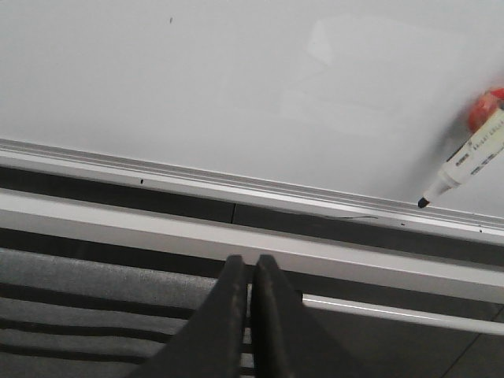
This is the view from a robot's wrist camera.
Q1. Check whether the end effector's approach axis comes within 0.05 meters of the marker at (472,157).
(a) No (b) Yes
A1. (a)

Q2. Looking at this photo, what's the depth of the marker at (472,157)?
(a) 0.776 meters (b) 0.387 meters (c) 0.193 meters
A2. (c)

